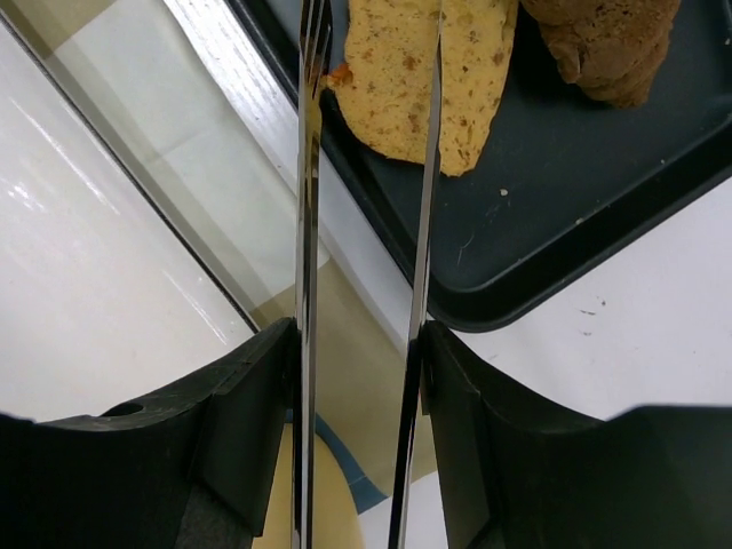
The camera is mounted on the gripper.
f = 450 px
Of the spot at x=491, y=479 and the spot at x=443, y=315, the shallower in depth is the spot at x=491, y=479.
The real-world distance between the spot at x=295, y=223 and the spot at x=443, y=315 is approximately 9.0 cm.
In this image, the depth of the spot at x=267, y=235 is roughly 21.5 cm.
